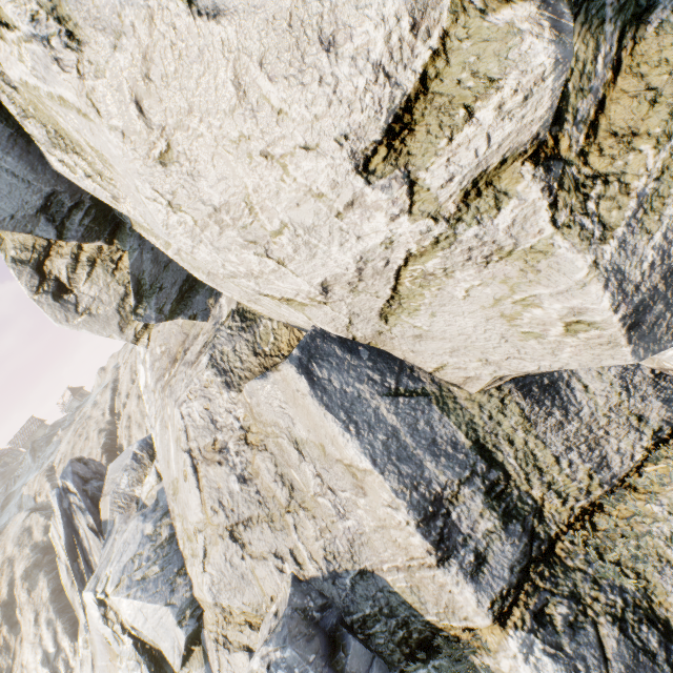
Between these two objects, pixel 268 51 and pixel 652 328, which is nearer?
pixel 268 51

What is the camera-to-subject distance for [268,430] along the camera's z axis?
290 inches

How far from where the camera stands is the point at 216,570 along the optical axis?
27.7 ft

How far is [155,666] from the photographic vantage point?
9703 millimetres

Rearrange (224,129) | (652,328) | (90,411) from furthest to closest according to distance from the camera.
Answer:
(90,411) > (224,129) > (652,328)

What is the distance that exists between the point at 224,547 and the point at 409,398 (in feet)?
20.7

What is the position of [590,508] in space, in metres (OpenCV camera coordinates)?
(3.83, 2.59, 5.08)

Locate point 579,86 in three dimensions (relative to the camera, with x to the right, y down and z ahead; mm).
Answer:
(1851, -1899, 2559)

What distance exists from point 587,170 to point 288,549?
8164mm

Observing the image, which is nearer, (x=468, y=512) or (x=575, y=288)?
(x=575, y=288)

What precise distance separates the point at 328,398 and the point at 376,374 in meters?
0.96

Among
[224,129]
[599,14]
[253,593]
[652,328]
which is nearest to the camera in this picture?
[599,14]

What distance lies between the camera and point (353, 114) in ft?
9.07

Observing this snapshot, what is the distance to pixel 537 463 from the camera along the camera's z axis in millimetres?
5250

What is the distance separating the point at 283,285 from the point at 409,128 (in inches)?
120

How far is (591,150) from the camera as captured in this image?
2771 mm

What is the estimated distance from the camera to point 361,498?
5.97 meters

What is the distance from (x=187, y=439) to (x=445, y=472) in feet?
22.0

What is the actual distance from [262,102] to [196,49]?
0.75 metres

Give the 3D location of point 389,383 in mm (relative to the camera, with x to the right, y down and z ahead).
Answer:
(935, 824, 5922)

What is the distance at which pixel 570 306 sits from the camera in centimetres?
330

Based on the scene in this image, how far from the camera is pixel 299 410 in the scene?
6531 millimetres

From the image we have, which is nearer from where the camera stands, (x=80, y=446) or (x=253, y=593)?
(x=253, y=593)
